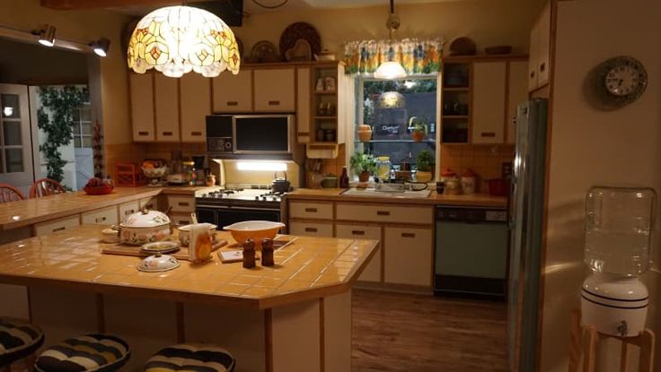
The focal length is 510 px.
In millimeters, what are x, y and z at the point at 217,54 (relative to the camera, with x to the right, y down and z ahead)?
(-519, -608, 2367)

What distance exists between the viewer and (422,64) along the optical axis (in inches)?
192

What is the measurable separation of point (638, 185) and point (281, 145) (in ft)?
10.3

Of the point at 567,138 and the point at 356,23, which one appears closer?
the point at 567,138

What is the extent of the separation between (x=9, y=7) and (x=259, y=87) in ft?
7.08

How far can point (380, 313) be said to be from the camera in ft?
13.6

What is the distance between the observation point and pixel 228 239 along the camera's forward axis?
288 cm

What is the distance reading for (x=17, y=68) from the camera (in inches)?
248

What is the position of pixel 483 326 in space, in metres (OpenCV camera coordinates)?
(1.15, 1.06, 3.86)

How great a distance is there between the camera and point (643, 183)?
261cm

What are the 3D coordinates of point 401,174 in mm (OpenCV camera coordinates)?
(718, -117, 5164)

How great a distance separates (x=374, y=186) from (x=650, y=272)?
279 centimetres

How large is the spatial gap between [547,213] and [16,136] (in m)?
6.02

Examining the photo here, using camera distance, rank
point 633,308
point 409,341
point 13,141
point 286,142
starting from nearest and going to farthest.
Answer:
point 633,308
point 409,341
point 286,142
point 13,141

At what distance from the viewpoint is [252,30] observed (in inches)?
211

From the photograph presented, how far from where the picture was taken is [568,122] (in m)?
2.66

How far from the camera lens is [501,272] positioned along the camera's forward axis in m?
4.33

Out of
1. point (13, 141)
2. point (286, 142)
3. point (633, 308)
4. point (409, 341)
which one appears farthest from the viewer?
point (13, 141)

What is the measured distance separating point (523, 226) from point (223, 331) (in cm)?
165

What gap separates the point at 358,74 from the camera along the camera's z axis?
521 centimetres

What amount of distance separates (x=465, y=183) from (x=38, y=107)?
6139 mm

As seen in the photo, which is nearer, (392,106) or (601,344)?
(601,344)

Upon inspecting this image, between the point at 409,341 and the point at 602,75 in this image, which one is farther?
the point at 409,341
